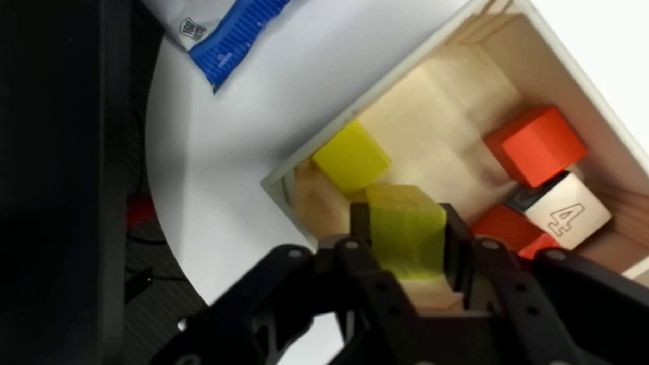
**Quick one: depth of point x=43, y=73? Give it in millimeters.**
It's 139 mm away.

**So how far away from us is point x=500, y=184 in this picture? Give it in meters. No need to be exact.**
Around 0.22 m.

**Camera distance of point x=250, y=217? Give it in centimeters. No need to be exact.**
Maybe 24 cm.

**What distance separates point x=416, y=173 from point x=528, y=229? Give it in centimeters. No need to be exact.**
~7 cm

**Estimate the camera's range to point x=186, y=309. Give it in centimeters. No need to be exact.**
Estimated at 112 cm.

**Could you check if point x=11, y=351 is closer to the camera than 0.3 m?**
yes

